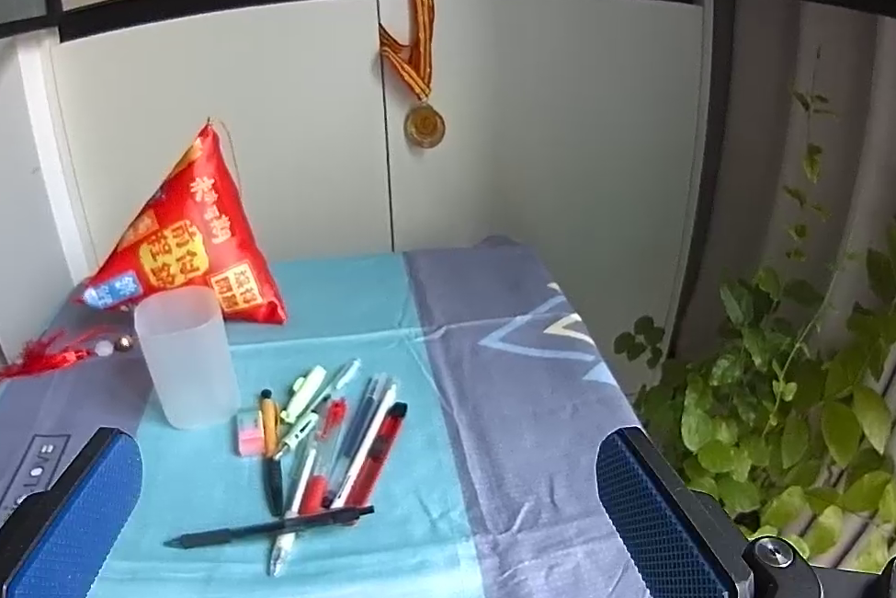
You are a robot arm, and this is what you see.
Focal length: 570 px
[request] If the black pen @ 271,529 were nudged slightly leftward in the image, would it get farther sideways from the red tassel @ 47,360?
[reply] no
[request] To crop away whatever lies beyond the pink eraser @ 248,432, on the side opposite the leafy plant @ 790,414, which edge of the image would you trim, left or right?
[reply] left
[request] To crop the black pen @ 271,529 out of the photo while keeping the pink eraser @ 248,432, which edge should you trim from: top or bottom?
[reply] bottom
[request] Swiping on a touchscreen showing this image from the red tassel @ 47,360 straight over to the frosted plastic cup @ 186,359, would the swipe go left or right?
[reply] right
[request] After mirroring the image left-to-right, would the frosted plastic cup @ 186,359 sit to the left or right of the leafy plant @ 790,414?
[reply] right
